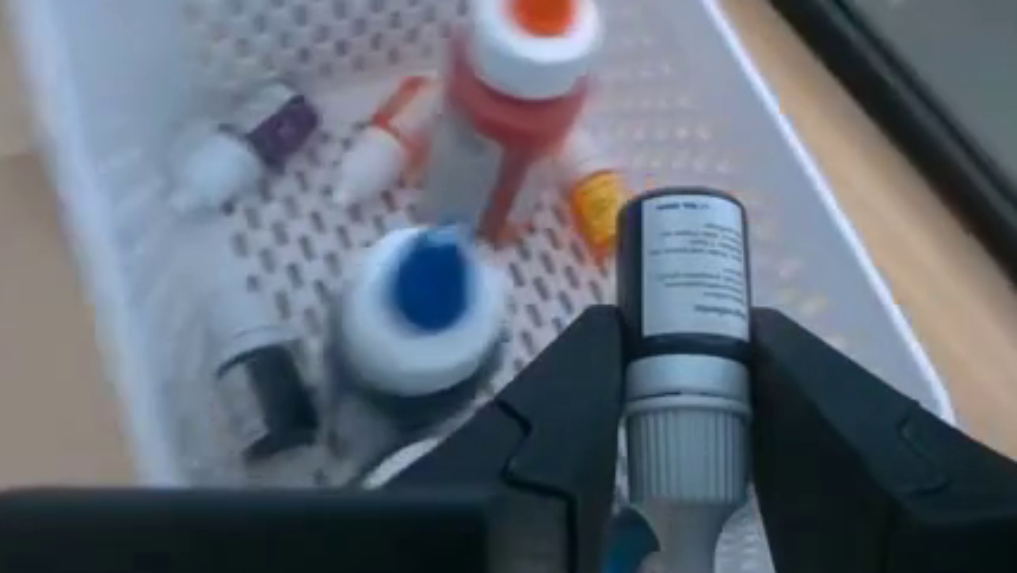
(1) Would lifting the white cap at <217, 174> straight up in the picture leave it on the left side of the image?
Solution: yes
(2) If a crop mistakenly cut the white cap at <217, 174> out of the photo, which half was removed, left or right?
Solution: left
(3) Measuring in pixels up from the bottom edge of the photo, is the white cap at <217, 174> at a lesser height than the small bottle at <523, 60>?
Solution: yes
